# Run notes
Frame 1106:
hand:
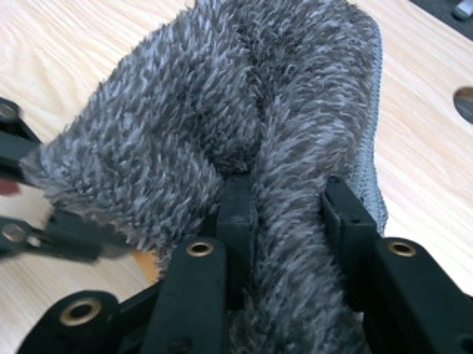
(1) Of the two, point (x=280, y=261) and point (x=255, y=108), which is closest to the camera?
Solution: point (x=280, y=261)
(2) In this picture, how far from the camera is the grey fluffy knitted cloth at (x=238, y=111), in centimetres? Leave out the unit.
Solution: 11.1
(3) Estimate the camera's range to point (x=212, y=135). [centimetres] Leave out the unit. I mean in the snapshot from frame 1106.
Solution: 11.4
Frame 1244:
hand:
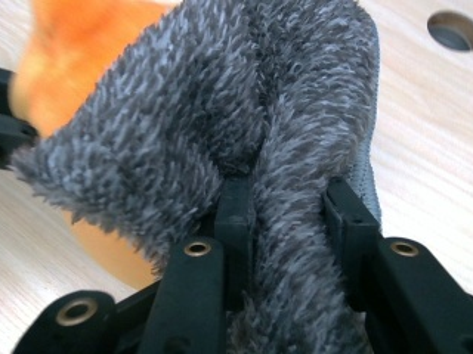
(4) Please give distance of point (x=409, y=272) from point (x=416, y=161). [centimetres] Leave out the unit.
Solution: 18.7
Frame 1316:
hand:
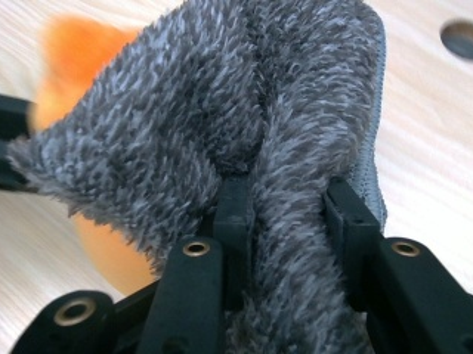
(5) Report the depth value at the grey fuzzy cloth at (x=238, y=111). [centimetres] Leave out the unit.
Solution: 10.9
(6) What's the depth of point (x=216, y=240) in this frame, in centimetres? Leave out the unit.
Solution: 7.7
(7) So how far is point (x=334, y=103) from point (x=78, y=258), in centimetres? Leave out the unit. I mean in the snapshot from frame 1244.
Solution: 17.2
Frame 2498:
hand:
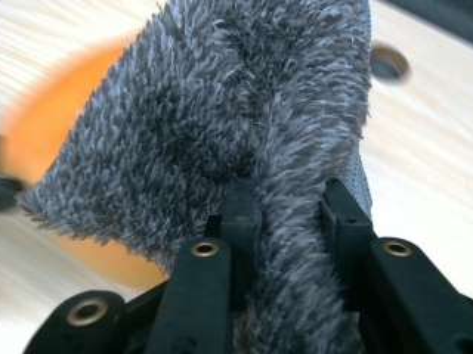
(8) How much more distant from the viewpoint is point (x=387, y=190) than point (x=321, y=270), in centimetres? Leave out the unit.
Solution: 16.9
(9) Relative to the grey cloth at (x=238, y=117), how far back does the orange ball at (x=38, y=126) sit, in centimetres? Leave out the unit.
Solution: 5.5
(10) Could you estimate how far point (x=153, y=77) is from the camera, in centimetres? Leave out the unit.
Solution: 9.3
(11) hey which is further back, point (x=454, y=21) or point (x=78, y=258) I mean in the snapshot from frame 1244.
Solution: point (x=454, y=21)
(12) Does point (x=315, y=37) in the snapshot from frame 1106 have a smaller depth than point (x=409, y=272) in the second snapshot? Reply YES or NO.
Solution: NO
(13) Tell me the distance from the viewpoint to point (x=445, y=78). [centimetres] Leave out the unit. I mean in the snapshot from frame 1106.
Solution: 31.1
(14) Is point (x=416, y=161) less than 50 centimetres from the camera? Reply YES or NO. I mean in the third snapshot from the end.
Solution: YES
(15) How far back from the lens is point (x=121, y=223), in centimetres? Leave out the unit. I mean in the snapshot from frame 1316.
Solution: 9.7
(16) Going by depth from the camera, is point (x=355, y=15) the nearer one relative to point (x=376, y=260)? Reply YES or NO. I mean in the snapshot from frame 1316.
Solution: NO
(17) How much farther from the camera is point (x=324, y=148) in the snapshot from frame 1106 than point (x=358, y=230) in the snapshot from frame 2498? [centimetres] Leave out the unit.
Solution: 2.0
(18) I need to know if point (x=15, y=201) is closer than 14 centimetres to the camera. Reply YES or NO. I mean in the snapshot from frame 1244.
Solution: NO
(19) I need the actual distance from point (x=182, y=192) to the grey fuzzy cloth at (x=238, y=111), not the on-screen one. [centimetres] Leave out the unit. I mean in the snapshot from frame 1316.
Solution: 3.3
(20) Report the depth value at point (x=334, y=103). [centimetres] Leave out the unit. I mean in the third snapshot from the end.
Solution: 9.5
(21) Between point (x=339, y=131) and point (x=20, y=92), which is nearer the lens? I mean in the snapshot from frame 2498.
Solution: point (x=339, y=131)
